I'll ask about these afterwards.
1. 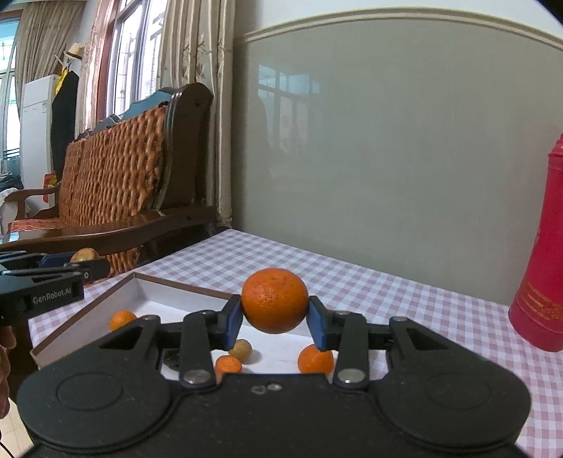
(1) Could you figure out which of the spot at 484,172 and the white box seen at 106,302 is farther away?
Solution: spot at 484,172
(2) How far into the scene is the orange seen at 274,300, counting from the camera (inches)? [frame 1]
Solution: 4.9
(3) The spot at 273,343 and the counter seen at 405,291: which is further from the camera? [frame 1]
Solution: counter seen at 405,291
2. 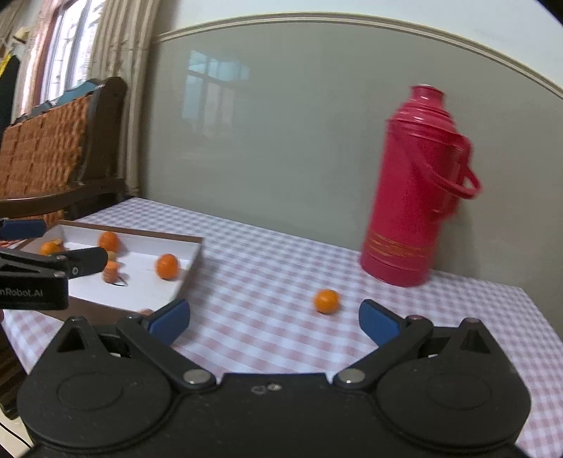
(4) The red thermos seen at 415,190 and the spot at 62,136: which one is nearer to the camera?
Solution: red thermos seen at 415,190
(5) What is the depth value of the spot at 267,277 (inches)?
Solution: 16.6
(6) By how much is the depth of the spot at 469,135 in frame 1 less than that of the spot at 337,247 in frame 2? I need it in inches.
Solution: 8.8
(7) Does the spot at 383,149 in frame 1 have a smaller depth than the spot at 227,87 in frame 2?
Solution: Yes.
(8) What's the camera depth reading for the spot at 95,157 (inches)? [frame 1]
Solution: 36.0
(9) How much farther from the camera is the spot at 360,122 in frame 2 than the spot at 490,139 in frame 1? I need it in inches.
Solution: 7.4
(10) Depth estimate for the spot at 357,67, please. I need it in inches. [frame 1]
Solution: 17.2
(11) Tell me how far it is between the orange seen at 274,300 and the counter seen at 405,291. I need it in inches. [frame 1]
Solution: 14.5
